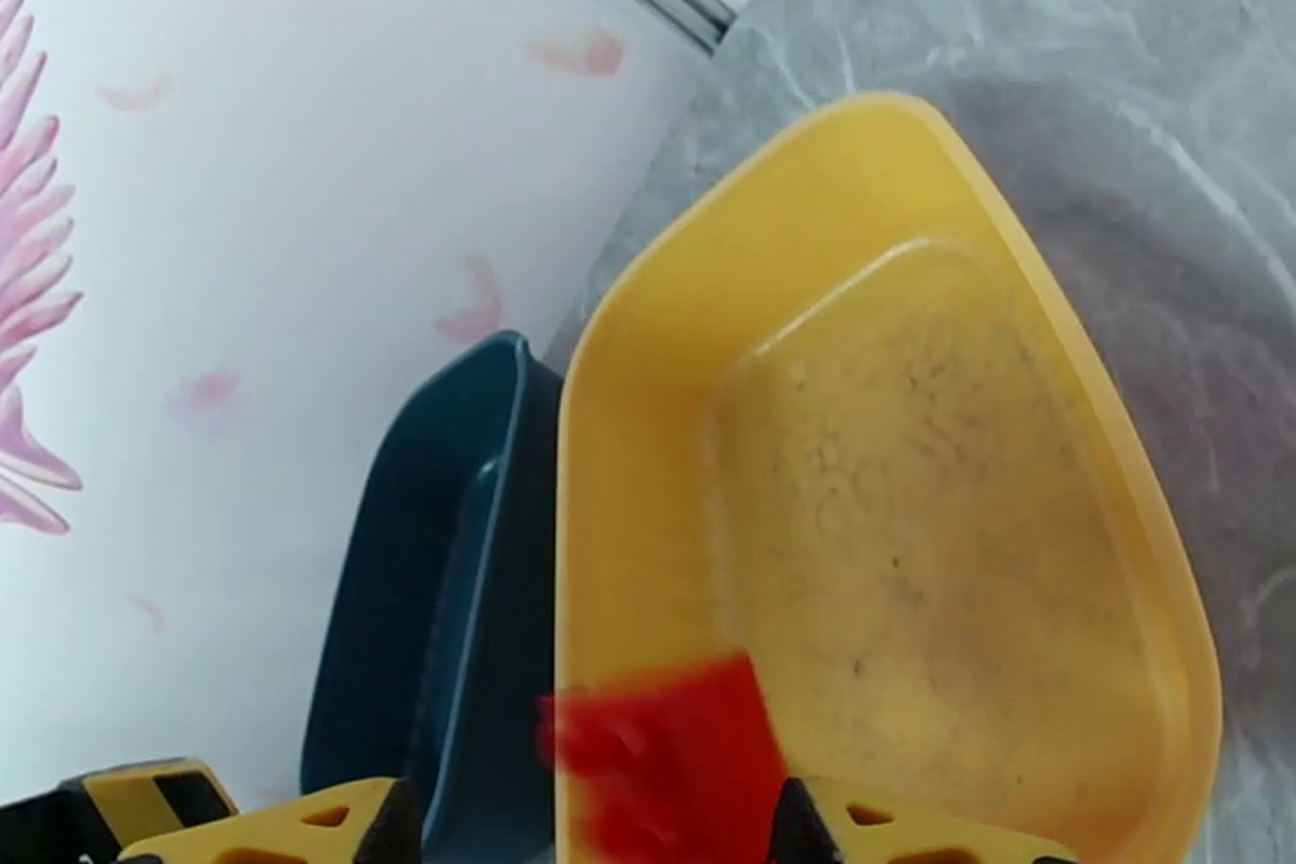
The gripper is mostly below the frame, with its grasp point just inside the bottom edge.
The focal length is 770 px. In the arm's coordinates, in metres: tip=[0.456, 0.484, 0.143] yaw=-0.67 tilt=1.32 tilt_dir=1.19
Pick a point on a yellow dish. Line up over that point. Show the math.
Yellow dish: pixel (661, 423)
Going straight down, the gripper lands at: (968, 842)
Gap right in the image ≈ -0.069 m
Gap up in the image ≈ 0.170 m
Image right, in the arm's axes = (cos(yaw), sin(yaw)) = (cos(-0.67), sin(-0.67)) = (0.784, -0.621)
Image up, in the arm's axes = (-sin(yaw), cos(yaw)) = (0.621, 0.784)
Move = gap right × image right + gap up × image up = -0.069 × (0.784, -0.621) + 0.170 × (0.621, 0.784) = (0.051, 0.176) m
Goal = tip + move = (0.456, 0.484) + (0.051, 0.176) = (0.507, 0.660) m
Distance to move = √(0.051² + 0.176²) = 0.183 m
Lined up to begin with (within 0.02 m)? 0.183 ≥ 0.02, so no
